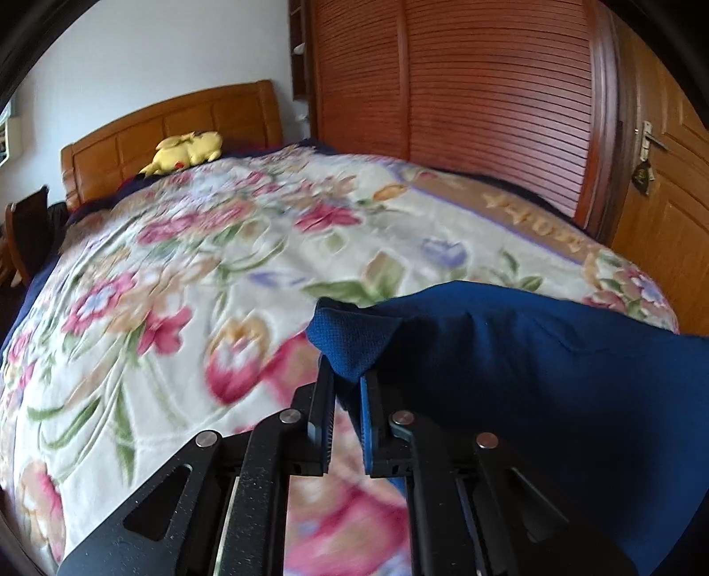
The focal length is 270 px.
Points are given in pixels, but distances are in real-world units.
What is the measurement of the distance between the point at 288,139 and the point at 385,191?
133.3cm

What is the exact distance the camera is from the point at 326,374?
0.336ft

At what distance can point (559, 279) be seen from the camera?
0.33 metres

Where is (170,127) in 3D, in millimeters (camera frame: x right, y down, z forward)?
(-987, -955, 1071)

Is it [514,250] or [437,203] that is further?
[437,203]

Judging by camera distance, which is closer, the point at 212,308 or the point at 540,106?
the point at 212,308

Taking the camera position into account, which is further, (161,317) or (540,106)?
(540,106)

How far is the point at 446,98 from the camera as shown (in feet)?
2.14

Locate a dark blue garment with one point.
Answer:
(531, 377)

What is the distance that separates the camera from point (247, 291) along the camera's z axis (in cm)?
36.3

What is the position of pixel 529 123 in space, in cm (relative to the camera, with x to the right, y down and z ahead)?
(47.8, -45.9, 48.9)

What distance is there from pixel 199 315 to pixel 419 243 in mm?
351

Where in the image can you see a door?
[665, 199]

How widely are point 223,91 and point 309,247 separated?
58.61 inches

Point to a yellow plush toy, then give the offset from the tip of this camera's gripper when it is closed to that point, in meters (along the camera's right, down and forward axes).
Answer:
(186, 148), offset (-0.826, -0.804, 0.944)

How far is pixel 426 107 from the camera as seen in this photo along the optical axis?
729 millimetres

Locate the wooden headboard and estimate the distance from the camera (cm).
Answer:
(177, 119), 107.2 cm

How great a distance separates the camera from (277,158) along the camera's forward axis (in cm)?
115.6

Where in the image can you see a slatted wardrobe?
(465,110)

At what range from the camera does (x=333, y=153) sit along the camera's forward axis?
3.774 feet

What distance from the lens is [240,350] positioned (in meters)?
0.28

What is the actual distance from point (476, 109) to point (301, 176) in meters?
0.59
